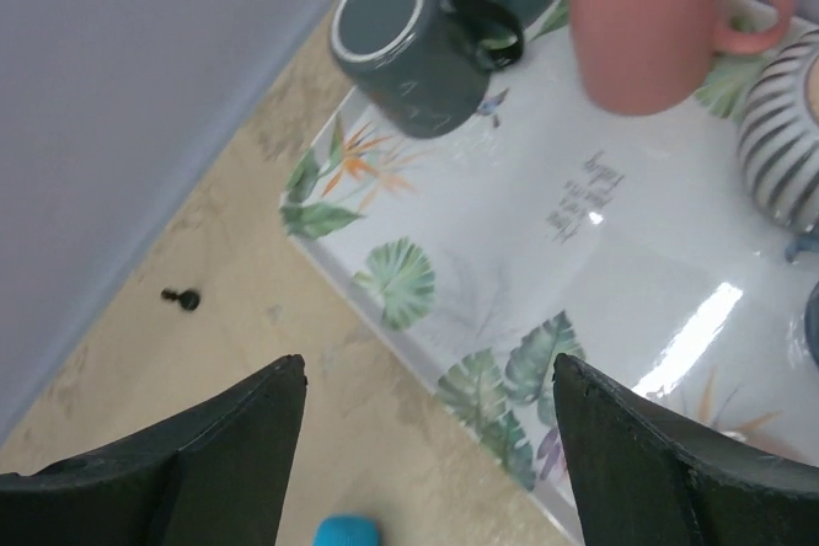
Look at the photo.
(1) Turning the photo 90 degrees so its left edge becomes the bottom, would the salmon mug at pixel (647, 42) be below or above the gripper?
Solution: above
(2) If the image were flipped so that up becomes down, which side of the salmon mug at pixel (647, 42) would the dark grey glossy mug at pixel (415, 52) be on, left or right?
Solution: left
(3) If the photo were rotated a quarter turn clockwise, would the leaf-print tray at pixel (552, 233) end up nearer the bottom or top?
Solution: bottom
